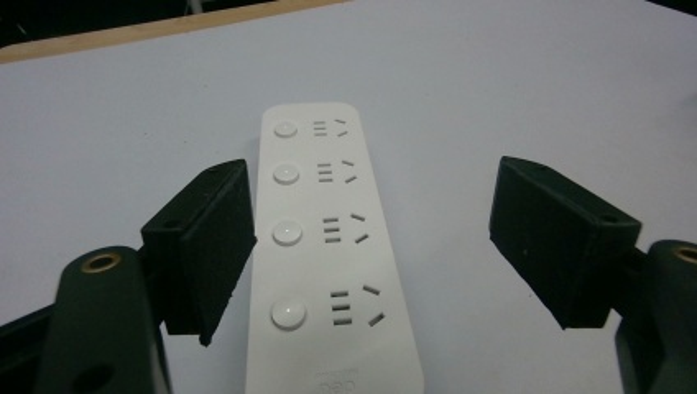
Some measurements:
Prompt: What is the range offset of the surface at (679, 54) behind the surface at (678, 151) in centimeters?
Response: 12.3 cm

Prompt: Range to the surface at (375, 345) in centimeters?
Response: 14.2 cm

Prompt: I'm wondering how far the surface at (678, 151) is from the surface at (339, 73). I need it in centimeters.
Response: 29.7 cm

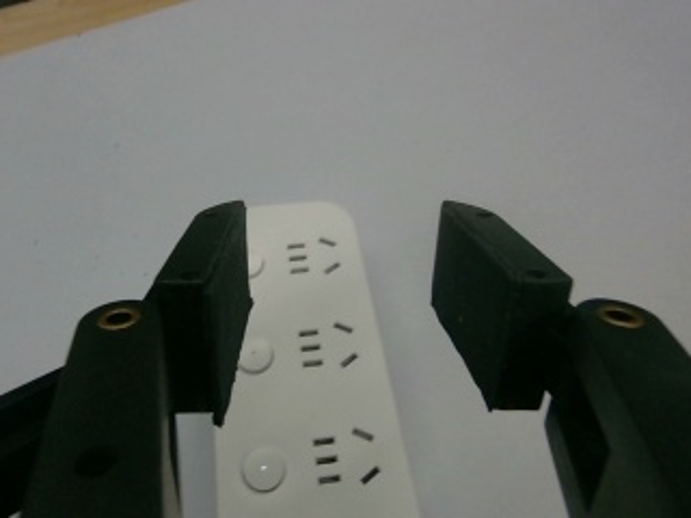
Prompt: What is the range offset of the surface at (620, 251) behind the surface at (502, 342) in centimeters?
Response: 18.0 cm

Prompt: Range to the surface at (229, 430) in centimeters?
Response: 16.6 cm

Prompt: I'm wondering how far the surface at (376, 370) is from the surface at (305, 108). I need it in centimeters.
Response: 19.3 cm

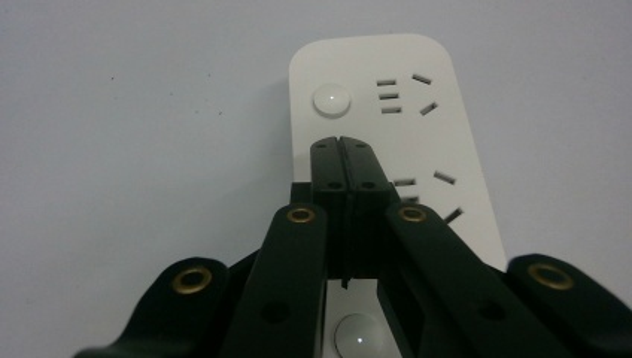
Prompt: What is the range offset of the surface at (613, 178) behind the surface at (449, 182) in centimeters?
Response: 3.3 cm

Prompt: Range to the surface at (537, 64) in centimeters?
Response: 17.0 cm

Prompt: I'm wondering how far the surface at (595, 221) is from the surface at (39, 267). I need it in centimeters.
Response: 24.1 cm

